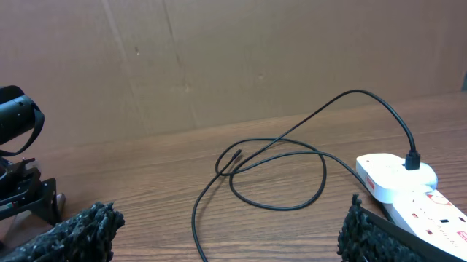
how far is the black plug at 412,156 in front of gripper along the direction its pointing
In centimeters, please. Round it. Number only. 17
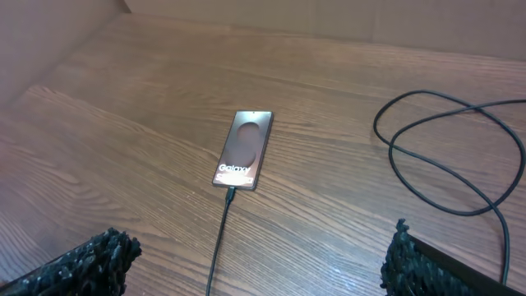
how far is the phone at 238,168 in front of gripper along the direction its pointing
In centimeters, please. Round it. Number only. 33
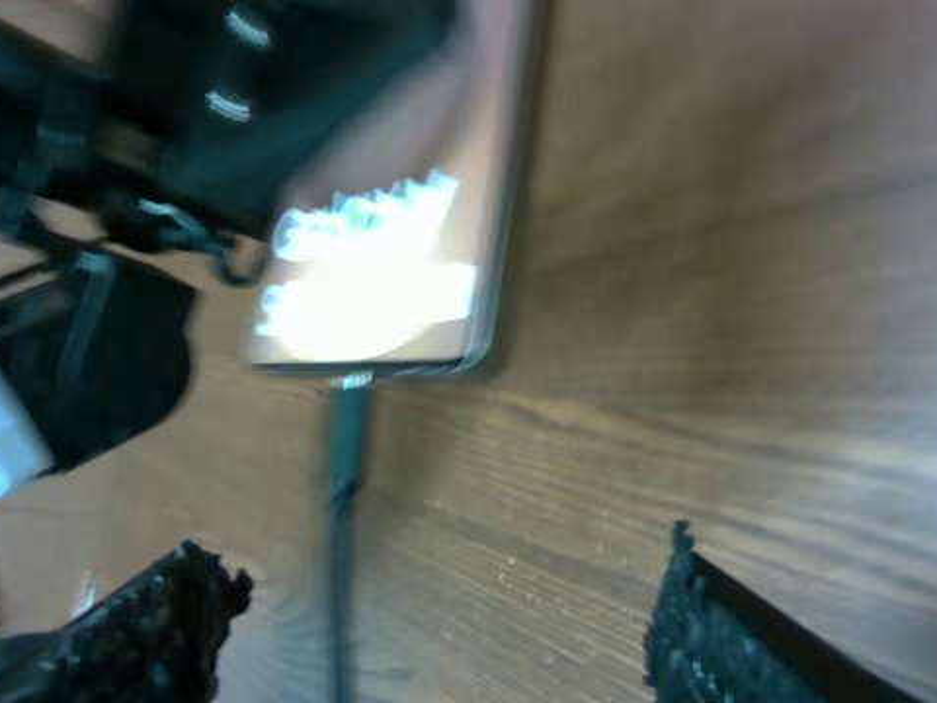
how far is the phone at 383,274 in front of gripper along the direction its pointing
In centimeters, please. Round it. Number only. 5
